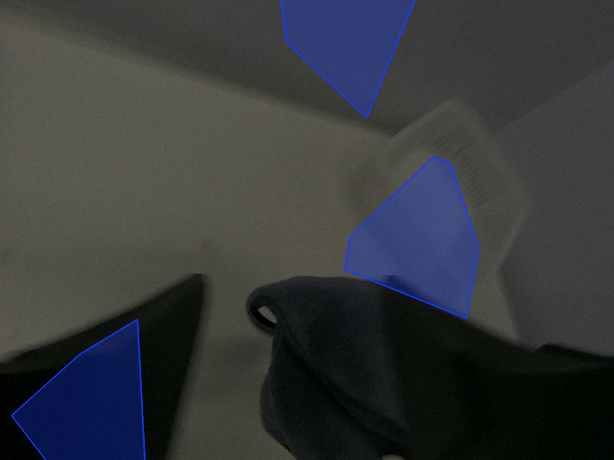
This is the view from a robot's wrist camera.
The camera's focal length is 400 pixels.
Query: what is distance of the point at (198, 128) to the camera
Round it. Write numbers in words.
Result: fifty-two centimetres
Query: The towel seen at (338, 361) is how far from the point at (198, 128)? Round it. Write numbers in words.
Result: forty-three centimetres
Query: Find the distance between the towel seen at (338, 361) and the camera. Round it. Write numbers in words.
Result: seventeen centimetres
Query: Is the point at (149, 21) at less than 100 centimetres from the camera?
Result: yep
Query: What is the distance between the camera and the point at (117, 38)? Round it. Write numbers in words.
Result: fifty centimetres
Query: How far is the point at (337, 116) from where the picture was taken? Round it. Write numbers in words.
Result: seventy-two centimetres
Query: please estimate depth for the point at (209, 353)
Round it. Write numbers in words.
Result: forty-two centimetres
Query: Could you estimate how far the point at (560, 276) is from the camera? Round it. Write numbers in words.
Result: seventy-three centimetres
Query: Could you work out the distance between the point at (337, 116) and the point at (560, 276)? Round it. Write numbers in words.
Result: fifty-one centimetres
